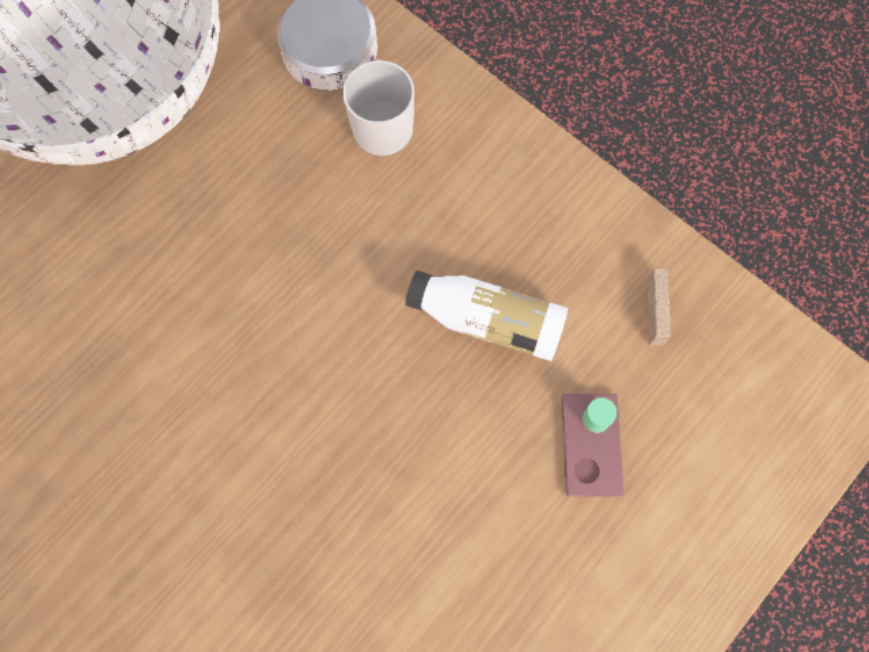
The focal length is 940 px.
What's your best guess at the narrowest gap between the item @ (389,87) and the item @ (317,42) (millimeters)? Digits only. 20
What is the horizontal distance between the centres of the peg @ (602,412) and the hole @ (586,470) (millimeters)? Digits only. 42
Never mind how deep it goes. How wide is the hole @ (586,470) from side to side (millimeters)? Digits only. 20
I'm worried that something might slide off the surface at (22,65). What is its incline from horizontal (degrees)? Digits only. 44
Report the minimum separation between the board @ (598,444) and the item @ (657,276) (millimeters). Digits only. 51
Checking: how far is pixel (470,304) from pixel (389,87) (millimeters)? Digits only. 212
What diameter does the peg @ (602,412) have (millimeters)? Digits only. 22
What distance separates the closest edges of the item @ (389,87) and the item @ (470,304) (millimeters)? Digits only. 116
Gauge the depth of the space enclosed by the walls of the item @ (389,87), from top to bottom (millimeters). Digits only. 57
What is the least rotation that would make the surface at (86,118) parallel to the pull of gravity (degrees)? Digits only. 89
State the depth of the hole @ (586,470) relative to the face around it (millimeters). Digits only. 5
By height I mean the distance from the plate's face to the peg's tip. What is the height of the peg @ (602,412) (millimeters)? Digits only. 27
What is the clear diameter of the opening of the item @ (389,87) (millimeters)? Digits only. 54
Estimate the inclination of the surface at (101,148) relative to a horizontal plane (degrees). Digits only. 83
